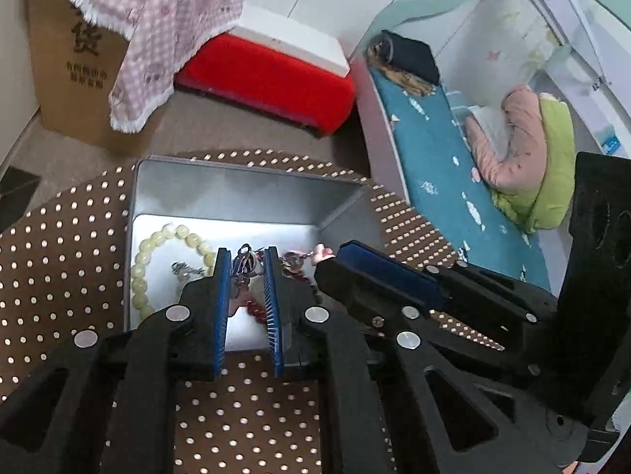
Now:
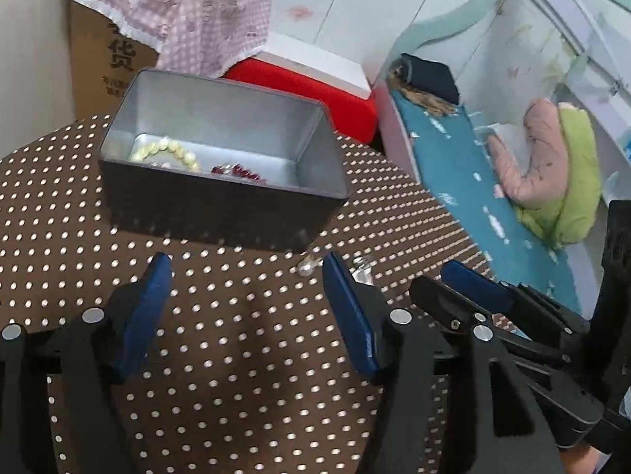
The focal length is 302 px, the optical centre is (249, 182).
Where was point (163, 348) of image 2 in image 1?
[220, 460]
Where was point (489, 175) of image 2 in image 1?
[467, 158]
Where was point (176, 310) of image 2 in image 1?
[225, 425]
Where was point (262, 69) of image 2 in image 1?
[236, 45]
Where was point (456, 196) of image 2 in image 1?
[437, 184]
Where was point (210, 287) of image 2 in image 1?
[253, 396]
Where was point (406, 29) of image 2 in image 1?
[387, 6]
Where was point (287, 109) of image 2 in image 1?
[324, 187]
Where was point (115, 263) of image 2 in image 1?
hidden
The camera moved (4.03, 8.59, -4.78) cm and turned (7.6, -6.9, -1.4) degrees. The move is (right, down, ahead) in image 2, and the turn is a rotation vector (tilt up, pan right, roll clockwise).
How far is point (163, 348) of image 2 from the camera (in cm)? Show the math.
Match in image 1: (220, 460)
Lens distortion: too large to triangulate
Estimated depth: about 14.7 cm
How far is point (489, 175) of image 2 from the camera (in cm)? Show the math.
Match in image 1: (467, 158)
Lens distortion: too large to triangulate
Estimated depth: about 102.7 cm
